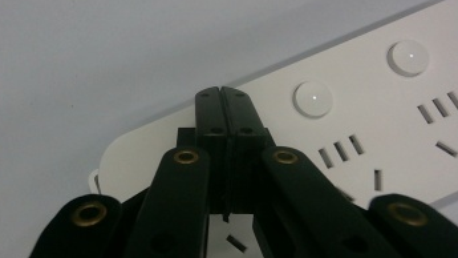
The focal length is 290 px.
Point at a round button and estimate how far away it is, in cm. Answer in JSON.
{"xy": [313, 100], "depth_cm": 11.1}
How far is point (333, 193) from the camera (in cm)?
6.2
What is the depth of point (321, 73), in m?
0.115
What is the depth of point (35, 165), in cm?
14.3
